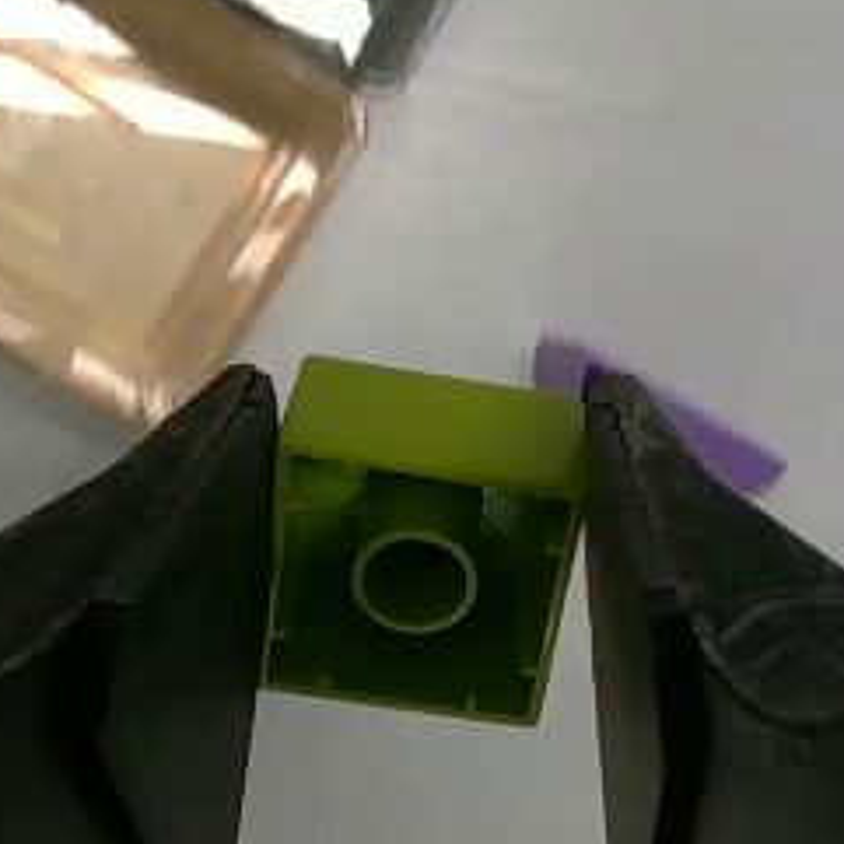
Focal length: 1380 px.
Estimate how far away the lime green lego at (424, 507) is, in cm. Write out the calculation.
Real span ~ 3.6 cm
Endpoints: (394, 707), (445, 378)
Apparent span = sqrt((445 - 394)**2 + (707 - 378)**2) = 333 px
Distance from the camera = focal length * real span / apparent span = 1380 * 3.6 / 333 = 14.9 cm
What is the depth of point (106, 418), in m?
0.332
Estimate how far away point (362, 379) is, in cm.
14.6
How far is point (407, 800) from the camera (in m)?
0.353
